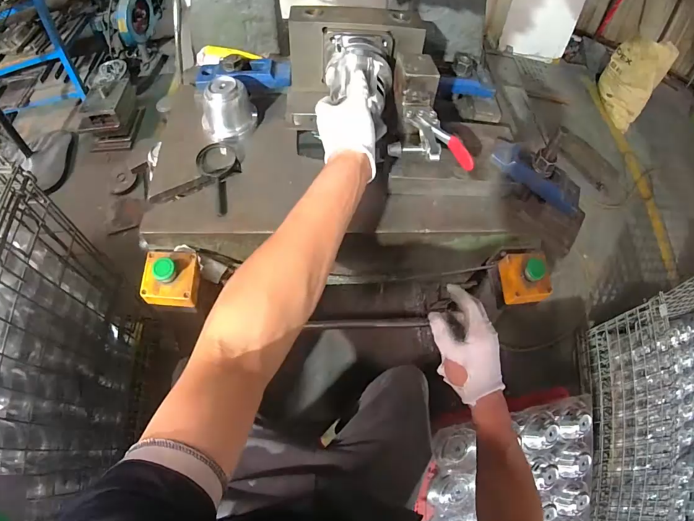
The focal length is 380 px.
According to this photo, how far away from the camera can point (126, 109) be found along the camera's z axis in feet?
4.33

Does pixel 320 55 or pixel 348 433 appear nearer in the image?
pixel 320 55

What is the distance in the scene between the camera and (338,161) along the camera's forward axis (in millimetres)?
388

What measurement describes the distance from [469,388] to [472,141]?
353mm

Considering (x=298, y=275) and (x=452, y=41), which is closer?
(x=298, y=275)

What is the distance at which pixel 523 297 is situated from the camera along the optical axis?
549 mm

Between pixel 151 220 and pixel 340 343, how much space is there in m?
0.84

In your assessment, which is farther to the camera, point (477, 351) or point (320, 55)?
point (320, 55)

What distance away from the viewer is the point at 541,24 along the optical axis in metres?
1.69

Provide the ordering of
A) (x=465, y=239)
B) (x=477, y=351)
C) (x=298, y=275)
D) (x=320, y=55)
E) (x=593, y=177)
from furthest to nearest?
(x=593, y=177), (x=465, y=239), (x=320, y=55), (x=477, y=351), (x=298, y=275)

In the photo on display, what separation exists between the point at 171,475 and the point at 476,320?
1.148 ft

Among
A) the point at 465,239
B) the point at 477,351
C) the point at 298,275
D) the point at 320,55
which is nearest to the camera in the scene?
the point at 298,275

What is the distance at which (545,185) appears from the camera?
493 mm

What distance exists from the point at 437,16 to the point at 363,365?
1.01 m

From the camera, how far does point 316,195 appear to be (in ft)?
1.23

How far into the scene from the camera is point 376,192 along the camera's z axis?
534 millimetres

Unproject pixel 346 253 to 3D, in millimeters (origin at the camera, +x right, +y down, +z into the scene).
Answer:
(-1, -12, 590)

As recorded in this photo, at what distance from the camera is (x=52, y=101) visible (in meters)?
1.38

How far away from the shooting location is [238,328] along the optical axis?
316mm

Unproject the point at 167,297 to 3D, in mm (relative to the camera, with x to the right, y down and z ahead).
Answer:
(-245, 55, 483)

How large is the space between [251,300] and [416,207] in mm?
291

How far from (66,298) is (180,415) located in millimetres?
572

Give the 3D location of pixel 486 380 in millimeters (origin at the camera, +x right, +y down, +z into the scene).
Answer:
(166, 140, 408)
